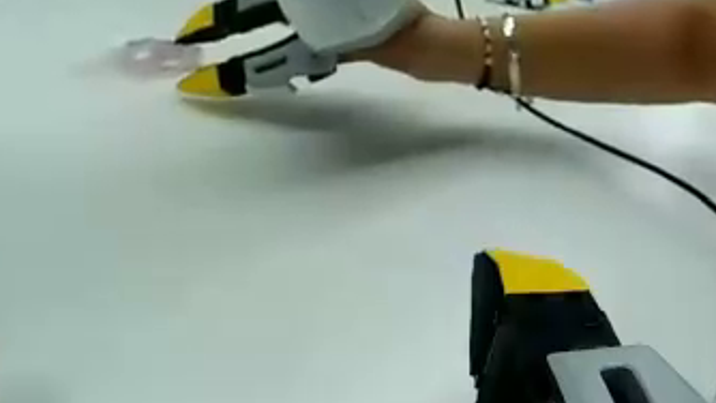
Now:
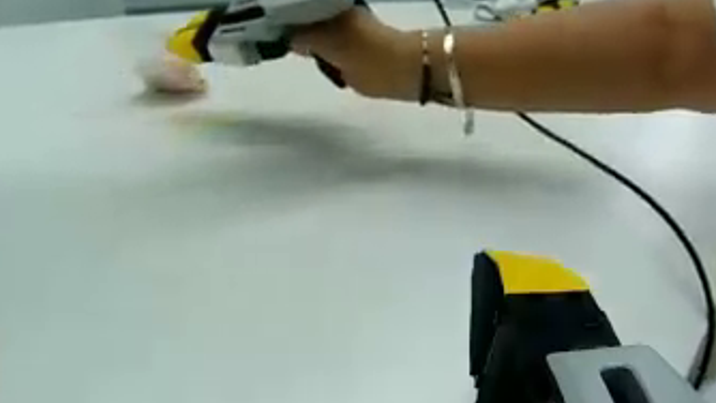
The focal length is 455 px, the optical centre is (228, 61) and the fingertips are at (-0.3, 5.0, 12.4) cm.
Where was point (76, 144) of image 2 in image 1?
[77, 120]
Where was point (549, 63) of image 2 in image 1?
[567, 54]
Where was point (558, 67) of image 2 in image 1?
[575, 59]
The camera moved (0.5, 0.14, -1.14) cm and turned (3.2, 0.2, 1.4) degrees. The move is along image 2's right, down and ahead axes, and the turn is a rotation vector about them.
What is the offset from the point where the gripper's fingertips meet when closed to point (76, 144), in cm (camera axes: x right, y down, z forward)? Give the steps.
In image 1: (77, 120)
Lens distortion: small
With the camera's turn undone = (77, 120) rotated by (-3.2, -0.2, -1.4) degrees = (76, 150)
Shift in y = 150 - 144 = 6 px, too small to triangulate
Depth ≈ 35.4 cm
Right of the camera ≈ -12.5 cm
Down from the camera ≈ 6.8 cm
From the fingertips = (right, down, depth) - fingertips = (-12.5, 6.8, 35.4) - (-0.3, 5.0, 12.4) = (-12.2, 1.8, 23.0) cm
Would closing now pinch that exact spot? no
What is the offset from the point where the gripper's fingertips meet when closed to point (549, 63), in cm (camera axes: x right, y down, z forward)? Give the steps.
In image 1: (567, 54)
Lens distortion: too large to triangulate
Depth ≈ 24.0 cm
Right of the camera ≈ 20.7 cm
Down from the camera ≈ 0.1 cm
From the fingertips = (right, down, depth) - fingertips = (20.7, 0.1, 24.0) - (-0.3, 5.0, 12.4) = (21.0, -4.9, 11.6) cm
Would closing now pinch that exact spot? no
